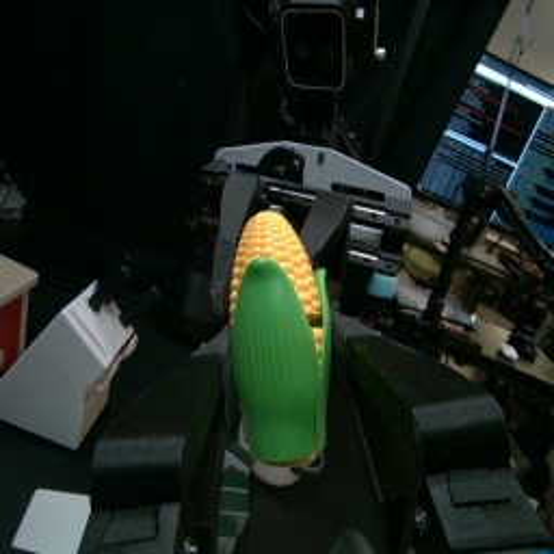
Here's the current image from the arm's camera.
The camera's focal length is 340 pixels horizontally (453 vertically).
Need depth of the point at (107, 470) from the camera. 7.0 cm, roughly.
Any idea how far the point at (455, 451) is from the point at (440, 444)? Somewhere around 0.4 cm.
What's the 3D distance the point at (483, 459) to the point at (107, 470)? They're about 8.0 cm apart.
Can you measure the point at (442, 468) to the point at (483, 470)? I'd say 0.9 cm.
